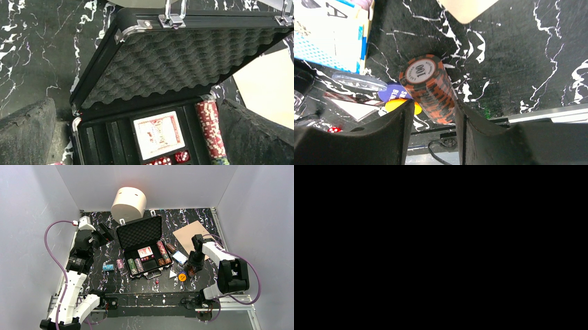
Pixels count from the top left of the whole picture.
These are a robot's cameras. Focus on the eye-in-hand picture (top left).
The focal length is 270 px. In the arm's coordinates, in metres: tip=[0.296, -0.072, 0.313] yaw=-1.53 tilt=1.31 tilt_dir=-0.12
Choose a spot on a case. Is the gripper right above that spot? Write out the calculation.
Case: at (180, 65)
Where the gripper would land: (34, 151)
Offset right in the image ≈ 0.167 m
Offset up in the image ≈ 0.120 m
Image right, in the arm's axes = (cos(yaw), sin(yaw)) = (cos(-1.53), sin(-1.53)) = (0.041, -0.999)
Image up, in the arm's axes = (-sin(yaw), cos(yaw)) = (0.999, 0.041)
Move = offset right × image right + offset up × image up = 0.167 × (0.041, -0.999) + 0.120 × (0.999, 0.041) = (0.127, -0.162) m
Target = tip + move = (0.296, -0.072) + (0.127, -0.162) = (0.423, -0.234) m
Distance to move = √(0.127² + (-0.162)²) = 0.206 m
Lined up (within 0.02 m)? 0.206 ≥ 0.02, so no
